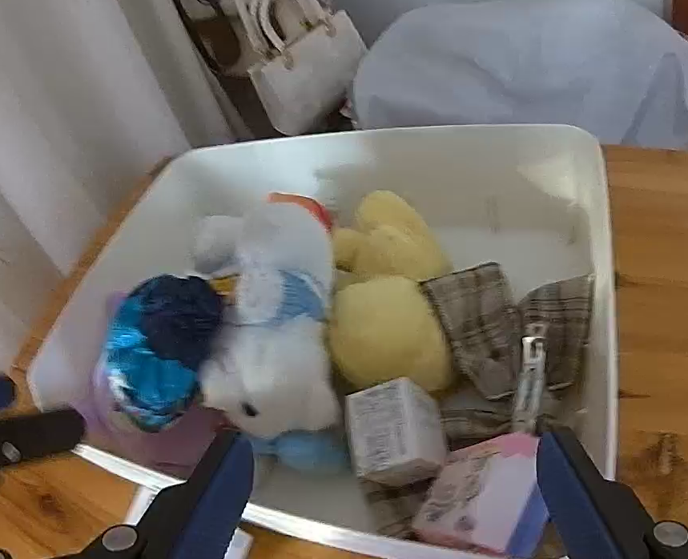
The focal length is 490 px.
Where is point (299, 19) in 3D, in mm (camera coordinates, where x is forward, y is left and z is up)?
(741, 82, 432)

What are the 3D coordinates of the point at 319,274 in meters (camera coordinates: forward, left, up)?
(0.233, 0.011, 0.002)

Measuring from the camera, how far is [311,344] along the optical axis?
22.7cm

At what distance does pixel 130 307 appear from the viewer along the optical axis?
0.760 feet

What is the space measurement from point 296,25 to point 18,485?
749 mm

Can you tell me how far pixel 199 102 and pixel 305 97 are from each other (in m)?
0.172

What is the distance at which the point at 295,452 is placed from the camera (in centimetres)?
22.8

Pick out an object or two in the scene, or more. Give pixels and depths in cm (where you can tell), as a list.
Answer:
- blue floral pouch (162, 346): 21.8 cm
- white plush (270, 350): 21.8 cm
- yellow plush (390, 318): 24.0 cm
- small box (394, 430): 21.0 cm
- pink packet (482, 498)
- white bin (604, 254)

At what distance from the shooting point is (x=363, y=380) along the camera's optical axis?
9.35 inches

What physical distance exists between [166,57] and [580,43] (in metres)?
0.598

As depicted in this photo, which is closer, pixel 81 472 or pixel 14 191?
pixel 81 472

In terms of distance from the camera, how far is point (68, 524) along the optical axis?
28.2 cm

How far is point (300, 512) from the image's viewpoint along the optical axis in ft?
0.817

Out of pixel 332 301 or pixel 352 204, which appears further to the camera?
pixel 352 204

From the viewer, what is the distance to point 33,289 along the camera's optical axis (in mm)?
542

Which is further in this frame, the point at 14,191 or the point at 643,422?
the point at 14,191

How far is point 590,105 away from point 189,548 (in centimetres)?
61.5

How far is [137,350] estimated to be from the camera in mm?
220
